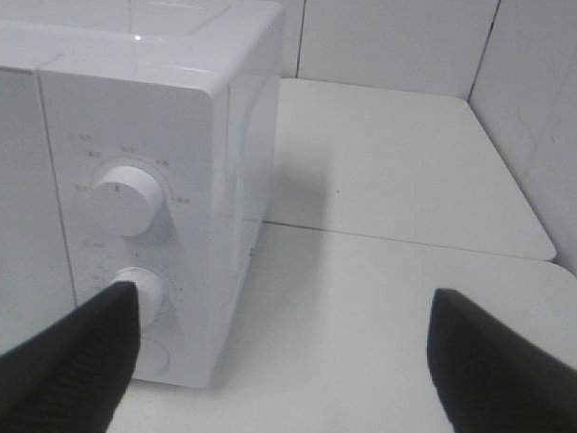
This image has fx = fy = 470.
**Question:** i need the depth for the tiled wall near [403, 32]
[centimeters] A rough figure will do.
**Answer:** 92cm

**Question:** Guess how far the spot at [333, 260] is from the lens. [centimeters] A rough figure will do.
**Answer:** 53cm

**Question:** Range to the spot at [31, 94]? [centimeters] A rough figure will do.
**Answer:** 25cm

**Question:** Please verify whether the lens is less than 20cm from the spot at [520, 346].
**Answer:** yep

**Question:** In terms of depth, which comes first from the camera: the spot at [494, 7] or the spot at [257, 332]?
**Answer:** the spot at [257, 332]

**Question:** Distance of the spot at [206, 390] from the lens? [centimeters] A rough figure will do.
**Answer:** 38cm

**Question:** distance camera the spot at [346, 97]
[centimeters] A rough figure will do.
**Answer:** 99cm

**Question:** How much distance lies between the spot at [206, 390] and the tiled wall near [403, 32], point to point? [centimeters] A rough figure will do.
**Answer:** 80cm

